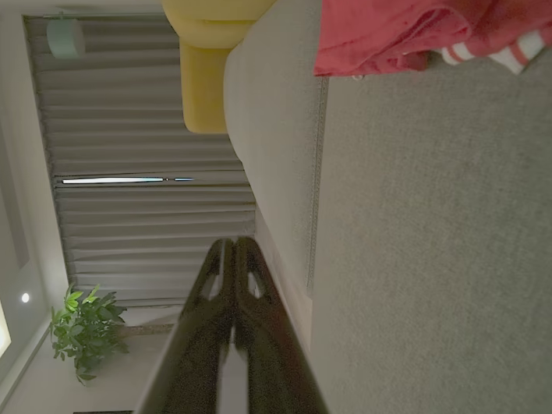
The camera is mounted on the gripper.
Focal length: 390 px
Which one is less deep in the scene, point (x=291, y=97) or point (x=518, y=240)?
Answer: point (x=518, y=240)
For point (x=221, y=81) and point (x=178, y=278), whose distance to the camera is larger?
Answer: point (x=178, y=278)
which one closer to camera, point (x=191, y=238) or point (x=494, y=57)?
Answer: point (x=494, y=57)
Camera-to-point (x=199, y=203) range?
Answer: 3.80 metres
